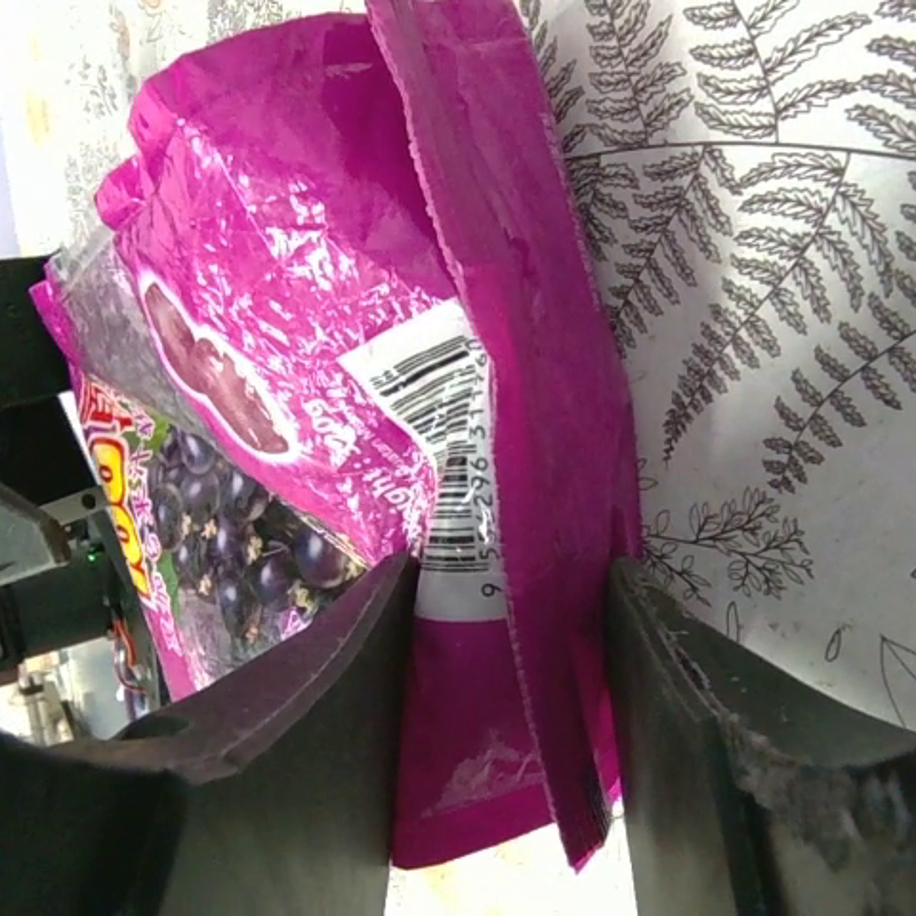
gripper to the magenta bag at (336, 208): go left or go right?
left
